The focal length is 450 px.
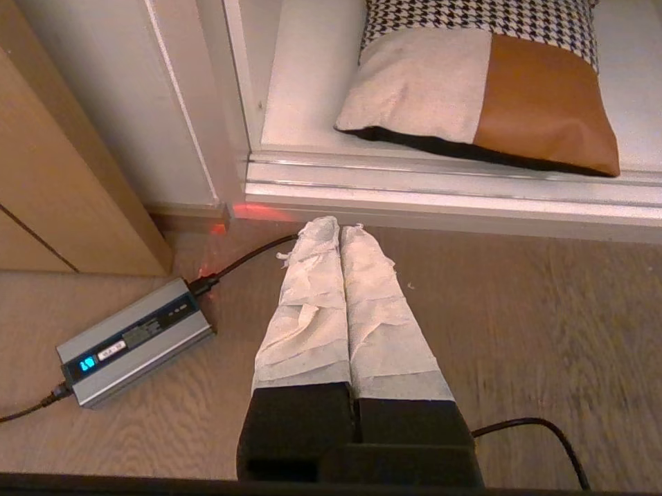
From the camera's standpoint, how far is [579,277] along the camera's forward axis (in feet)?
2.576

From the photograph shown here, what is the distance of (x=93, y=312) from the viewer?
27.67 inches

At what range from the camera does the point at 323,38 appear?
0.897 m

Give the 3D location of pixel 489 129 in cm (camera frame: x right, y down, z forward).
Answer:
(23.0, -17.4, 68.7)

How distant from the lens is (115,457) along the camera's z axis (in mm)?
614

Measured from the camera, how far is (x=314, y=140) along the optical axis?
0.790 metres

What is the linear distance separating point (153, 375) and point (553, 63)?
0.776 m

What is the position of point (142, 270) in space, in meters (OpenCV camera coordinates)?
(-0.305, 0.037, 0.699)

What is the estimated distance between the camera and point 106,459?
0.612 meters

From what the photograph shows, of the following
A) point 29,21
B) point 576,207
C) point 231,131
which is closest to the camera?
point 29,21

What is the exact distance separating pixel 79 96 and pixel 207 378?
42.8 centimetres

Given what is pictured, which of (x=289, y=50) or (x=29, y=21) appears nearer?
(x=29, y=21)

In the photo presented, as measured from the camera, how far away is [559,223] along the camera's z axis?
2.571 ft

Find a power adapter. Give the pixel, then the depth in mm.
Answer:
(135, 344), 634 mm

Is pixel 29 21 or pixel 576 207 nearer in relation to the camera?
pixel 29 21

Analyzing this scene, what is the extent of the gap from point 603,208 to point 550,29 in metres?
0.299

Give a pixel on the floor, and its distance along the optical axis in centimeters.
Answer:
[541,330], 74.1 centimeters

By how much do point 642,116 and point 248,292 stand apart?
758 mm

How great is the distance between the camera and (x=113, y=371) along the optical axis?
0.616 metres
